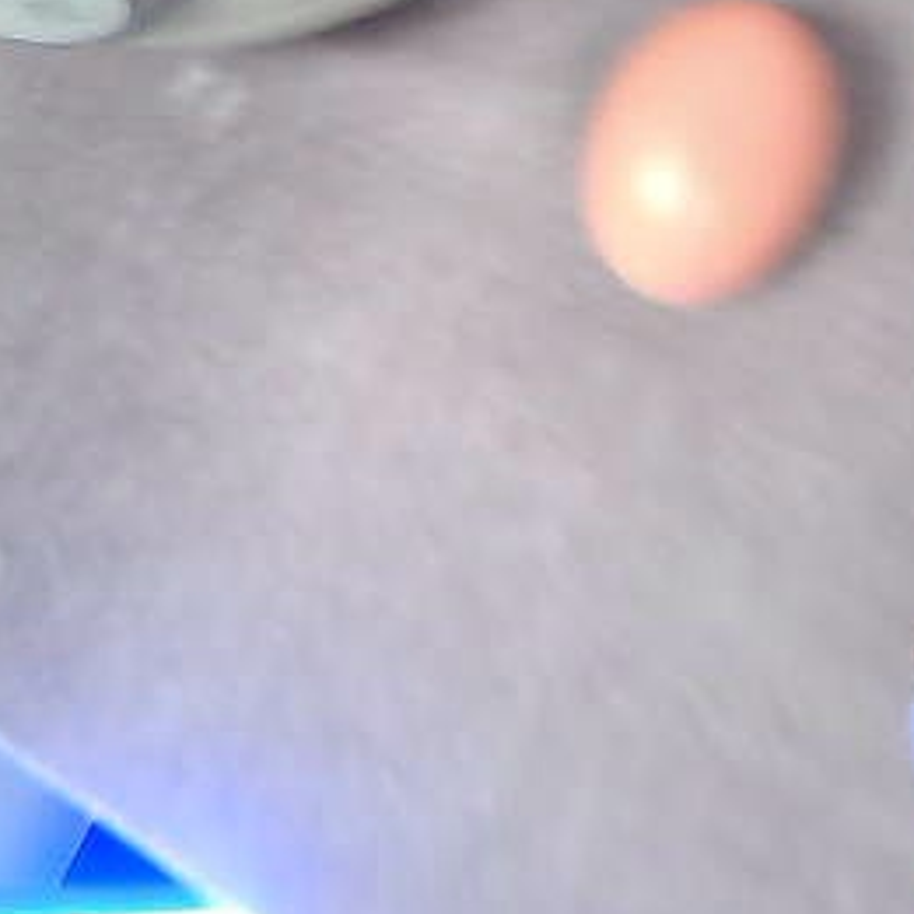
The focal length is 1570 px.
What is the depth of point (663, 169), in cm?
29.3
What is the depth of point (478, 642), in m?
0.321
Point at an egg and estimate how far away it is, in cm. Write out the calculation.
Pixel: (716, 148)
Edges: (590, 116), (836, 186)
Apparent size = sqrt((836 - 590)^2 + (186 - 116)^2) = 256 px
Real size: about 4.8 cm
Depth = focal length * real size / apparent size = 1570 * 4.8 / 256 = 29.4 cm
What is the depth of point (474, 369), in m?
0.334
